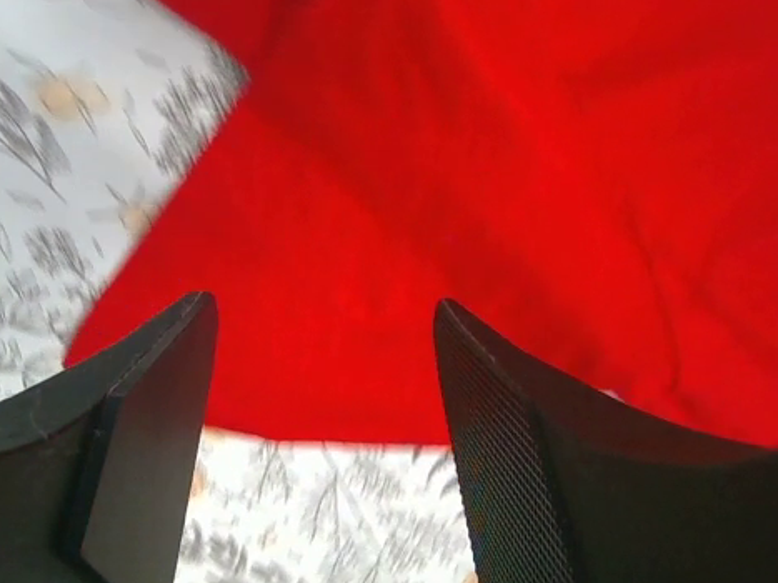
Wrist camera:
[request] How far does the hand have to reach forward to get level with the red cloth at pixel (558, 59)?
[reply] The remaining forward travel before the fingers are even with the red cloth is 9.4 cm.
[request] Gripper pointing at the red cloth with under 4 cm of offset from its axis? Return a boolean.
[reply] False
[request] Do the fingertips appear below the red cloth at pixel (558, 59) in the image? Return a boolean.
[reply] True.
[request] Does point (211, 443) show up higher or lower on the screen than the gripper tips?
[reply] Point (211, 443) is lower in the camera image.
